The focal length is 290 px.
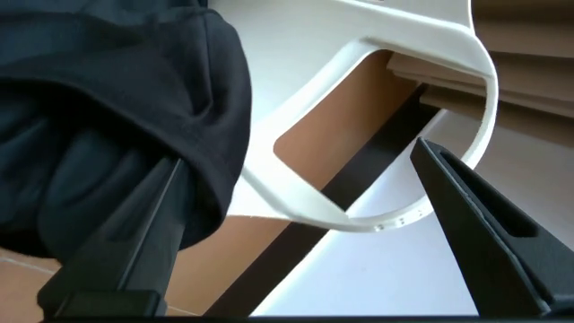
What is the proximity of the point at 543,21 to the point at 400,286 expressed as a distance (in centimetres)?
43.5

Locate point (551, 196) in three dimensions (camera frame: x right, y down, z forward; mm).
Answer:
(353, 50, 387)

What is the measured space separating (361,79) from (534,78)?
0.869ft

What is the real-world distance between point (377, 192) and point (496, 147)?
0.195 meters

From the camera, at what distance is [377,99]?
0.575 meters

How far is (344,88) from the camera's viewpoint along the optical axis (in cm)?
53.2

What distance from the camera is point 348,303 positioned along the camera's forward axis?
18.17 inches

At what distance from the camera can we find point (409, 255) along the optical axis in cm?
44.9

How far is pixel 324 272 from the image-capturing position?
1.664 ft

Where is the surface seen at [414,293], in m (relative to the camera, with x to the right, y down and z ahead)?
(0.186, 0.195, 0.421)

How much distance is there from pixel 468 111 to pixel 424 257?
0.864 feet

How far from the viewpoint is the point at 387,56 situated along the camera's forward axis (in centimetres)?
55.7

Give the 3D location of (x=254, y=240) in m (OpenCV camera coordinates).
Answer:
(-0.065, 0.164, 0.591)

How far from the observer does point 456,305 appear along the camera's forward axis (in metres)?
0.389

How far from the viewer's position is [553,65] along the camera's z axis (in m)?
0.450

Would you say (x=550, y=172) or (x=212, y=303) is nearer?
(x=550, y=172)

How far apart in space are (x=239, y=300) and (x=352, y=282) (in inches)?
9.22

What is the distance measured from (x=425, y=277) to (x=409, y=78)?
14.30 inches

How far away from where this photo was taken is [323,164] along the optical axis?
582 mm
